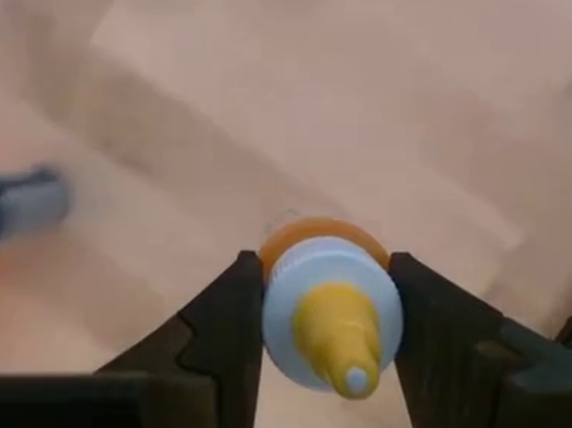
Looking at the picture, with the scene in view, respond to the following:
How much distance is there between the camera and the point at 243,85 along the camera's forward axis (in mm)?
265

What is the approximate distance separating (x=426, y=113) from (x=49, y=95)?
0.21 m

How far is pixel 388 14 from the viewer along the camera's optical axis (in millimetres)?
263

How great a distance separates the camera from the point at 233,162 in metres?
0.27

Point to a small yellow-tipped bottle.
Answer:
(325, 314)

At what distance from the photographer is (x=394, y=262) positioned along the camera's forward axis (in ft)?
0.33

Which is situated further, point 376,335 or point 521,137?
point 521,137

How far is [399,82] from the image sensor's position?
0.879 feet

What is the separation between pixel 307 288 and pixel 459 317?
0.03 meters

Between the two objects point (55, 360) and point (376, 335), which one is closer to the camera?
point (376, 335)

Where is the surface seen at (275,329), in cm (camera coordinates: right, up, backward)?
(-0.2, -2.1, -8.8)

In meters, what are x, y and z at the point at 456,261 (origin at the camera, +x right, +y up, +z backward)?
(0.098, -0.027, -0.281)

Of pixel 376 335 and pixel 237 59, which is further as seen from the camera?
pixel 237 59

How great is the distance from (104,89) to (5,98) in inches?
2.13

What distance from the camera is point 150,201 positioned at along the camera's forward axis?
10.65 inches

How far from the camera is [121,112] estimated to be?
0.867ft

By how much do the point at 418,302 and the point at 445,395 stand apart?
1.6 cm

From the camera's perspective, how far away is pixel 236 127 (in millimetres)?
268
